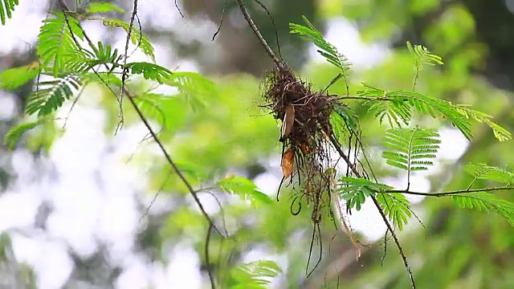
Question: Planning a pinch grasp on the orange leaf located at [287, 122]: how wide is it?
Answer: I'd estimate 0.014 m.

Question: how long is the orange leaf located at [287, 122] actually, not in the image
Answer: Maybe 0.043 m.

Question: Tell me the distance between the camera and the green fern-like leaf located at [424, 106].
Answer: Looks like 0.993 m.

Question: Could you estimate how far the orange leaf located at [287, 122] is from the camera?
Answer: It's about 1.039 m away.

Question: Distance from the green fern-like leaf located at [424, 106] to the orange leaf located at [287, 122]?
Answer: It's about 0.157 m.

